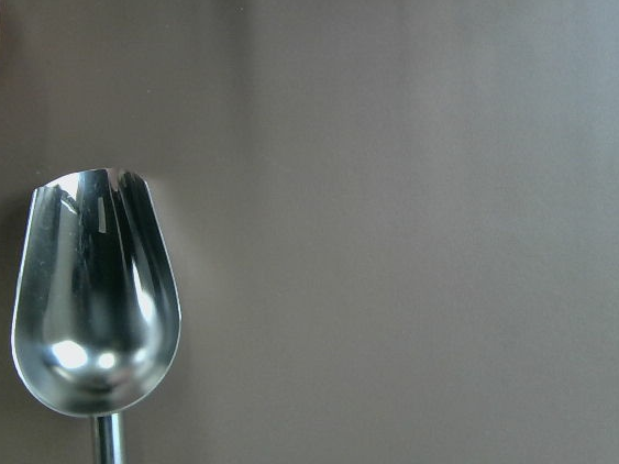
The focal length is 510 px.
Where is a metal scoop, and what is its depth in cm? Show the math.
Position in the image: (96, 321)
Edges: (84, 416), (115, 169)
Size in the image = √((115 − 84)² + (416 − 169)²) = 249 px
True size ≈ 14.6 cm
Distance from the camera = focal length × true size ÷ size in the image = 510 × 14.6 ÷ 249 = 29.9 cm
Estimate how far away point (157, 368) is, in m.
0.298
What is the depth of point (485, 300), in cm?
34.5
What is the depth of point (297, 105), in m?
0.339
